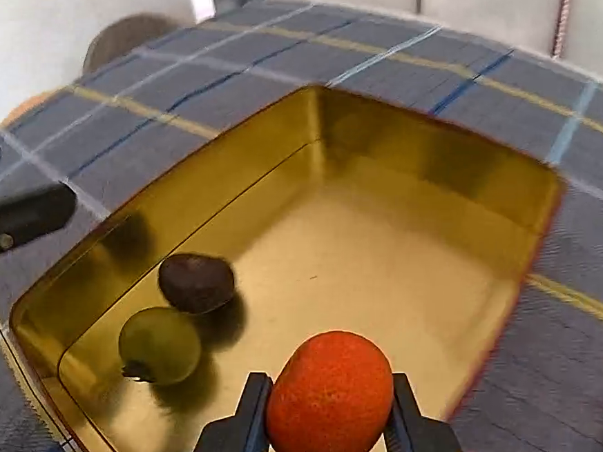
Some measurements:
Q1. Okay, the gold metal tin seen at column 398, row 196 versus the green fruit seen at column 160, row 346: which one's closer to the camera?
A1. The green fruit

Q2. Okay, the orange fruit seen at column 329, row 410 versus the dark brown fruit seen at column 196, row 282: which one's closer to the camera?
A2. The orange fruit

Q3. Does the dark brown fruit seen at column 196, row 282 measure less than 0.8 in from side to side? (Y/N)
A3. N

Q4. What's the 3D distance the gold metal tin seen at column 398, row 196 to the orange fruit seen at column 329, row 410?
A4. Approx. 18.5 cm

